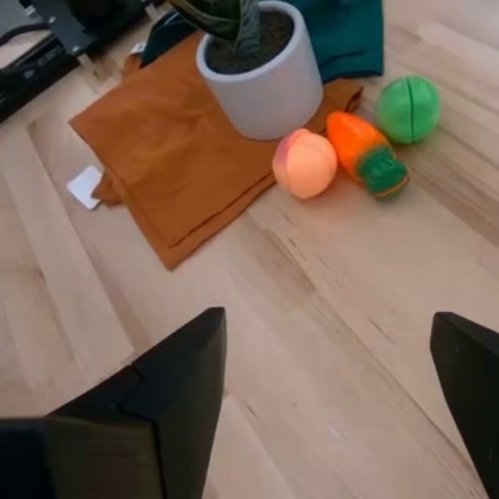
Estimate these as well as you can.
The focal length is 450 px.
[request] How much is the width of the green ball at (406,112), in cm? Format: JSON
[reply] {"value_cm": 4.7}
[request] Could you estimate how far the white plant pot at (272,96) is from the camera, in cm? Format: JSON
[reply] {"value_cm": 37.0}
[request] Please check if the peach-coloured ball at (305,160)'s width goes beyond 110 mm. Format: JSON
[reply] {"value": false}
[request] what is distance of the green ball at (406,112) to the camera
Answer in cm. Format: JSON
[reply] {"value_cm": 33.4}
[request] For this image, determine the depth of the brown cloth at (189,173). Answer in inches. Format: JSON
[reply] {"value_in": 16.4}
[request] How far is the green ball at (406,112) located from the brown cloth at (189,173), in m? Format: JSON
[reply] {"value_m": 0.200}
